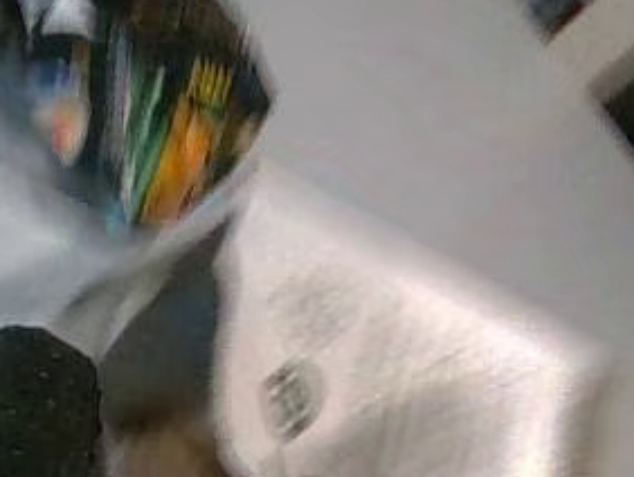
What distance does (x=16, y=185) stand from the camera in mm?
129

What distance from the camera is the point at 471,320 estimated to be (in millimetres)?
129

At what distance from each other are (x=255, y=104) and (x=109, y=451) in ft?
0.21

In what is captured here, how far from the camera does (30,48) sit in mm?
128

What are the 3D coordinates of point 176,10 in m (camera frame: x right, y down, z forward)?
(-0.020, -0.033, 0.135)

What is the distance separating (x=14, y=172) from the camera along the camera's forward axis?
13.1 centimetres

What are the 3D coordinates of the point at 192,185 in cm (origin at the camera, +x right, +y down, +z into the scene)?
(-1.9, -0.8, 13.7)

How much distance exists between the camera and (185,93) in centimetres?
13.4

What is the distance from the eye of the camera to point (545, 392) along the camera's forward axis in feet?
0.42

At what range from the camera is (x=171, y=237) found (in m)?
0.13

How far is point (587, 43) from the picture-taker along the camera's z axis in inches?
34.87

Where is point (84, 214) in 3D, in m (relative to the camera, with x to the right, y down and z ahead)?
(-0.032, -0.003, 0.127)

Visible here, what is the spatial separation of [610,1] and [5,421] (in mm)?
882

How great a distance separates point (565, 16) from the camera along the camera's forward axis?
35.46 inches
